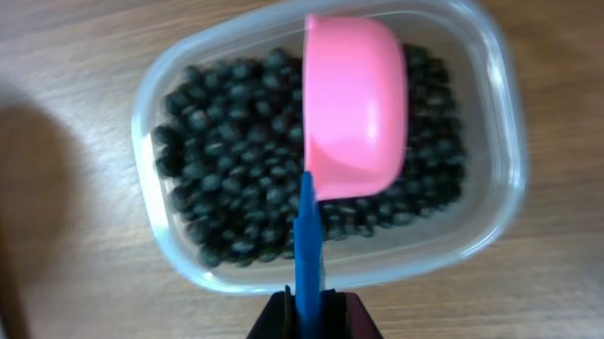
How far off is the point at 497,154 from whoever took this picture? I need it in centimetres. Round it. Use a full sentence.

The z-distance from the camera to the point at 497,154 is 15 centimetres.

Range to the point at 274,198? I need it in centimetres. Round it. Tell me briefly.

The depth of the point at 274,198 is 17 centimetres.

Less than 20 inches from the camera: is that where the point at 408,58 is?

yes

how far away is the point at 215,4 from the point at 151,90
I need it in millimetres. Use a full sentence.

The vector from the point at 151,90 to the point at 215,4 has a length of 98 millimetres.

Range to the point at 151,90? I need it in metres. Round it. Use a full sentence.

In camera coordinates, the point at 151,90 has a depth of 0.17 metres.

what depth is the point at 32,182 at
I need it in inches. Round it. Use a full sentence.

Along the camera's viewing axis, the point at 32,182 is 11 inches out.

